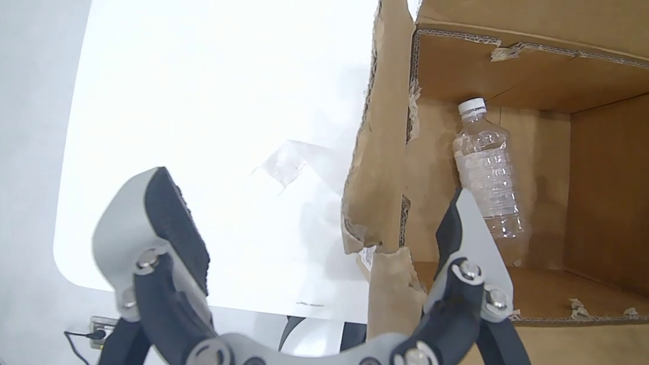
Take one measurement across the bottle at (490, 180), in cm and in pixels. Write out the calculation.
Real size ≈ 6.0 cm
Opposite edges: (462, 185), (512, 177)
Size in the image = √((512 - 462)² + (185 - 177)²) = 51 px
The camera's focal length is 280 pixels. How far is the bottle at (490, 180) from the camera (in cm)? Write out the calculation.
Depth = focal length × real size / size in the image = 280 × 6.0 / 51 = 32.9 cm
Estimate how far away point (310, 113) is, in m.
0.374
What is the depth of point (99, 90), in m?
0.367
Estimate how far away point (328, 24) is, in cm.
37.7
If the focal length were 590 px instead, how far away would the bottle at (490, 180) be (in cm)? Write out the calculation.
Depth = focal length × real size / size in the image = 590 × 6.0 / 51 = 69.4 cm
